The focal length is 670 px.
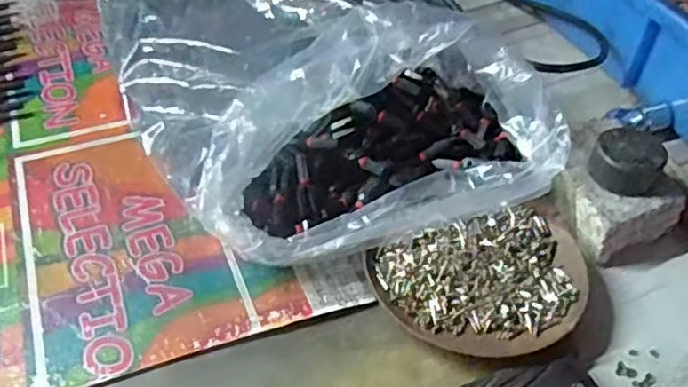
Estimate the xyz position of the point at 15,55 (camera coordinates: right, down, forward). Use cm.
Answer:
(-24.6, -10.3, 50.0)

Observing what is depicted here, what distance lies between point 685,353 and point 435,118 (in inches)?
7.73

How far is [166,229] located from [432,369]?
17.0 cm

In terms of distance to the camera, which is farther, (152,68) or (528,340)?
(152,68)

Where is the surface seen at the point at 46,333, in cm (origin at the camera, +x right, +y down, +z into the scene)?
(-15.0, 7.1, 33.4)

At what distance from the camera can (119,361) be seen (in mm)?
323

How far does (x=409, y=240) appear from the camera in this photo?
14.38 inches

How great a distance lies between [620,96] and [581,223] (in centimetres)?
15.4

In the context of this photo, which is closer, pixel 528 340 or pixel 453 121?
pixel 528 340

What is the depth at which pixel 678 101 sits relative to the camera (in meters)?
0.459

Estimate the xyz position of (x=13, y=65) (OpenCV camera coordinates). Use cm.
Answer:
(-24.3, -9.4, 49.1)

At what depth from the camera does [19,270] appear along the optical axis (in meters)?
0.362

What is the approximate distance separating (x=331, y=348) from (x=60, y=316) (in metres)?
0.141

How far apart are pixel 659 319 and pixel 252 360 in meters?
0.217

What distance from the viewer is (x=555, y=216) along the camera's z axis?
0.388m

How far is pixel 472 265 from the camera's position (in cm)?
35.5

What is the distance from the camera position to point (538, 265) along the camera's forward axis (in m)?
0.361

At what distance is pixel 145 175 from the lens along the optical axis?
0.413 m

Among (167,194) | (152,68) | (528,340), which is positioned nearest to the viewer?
(528,340)

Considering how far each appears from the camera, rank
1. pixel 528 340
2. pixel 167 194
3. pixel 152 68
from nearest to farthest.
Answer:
pixel 528 340, pixel 167 194, pixel 152 68

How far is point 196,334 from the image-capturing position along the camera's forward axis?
1.098 feet
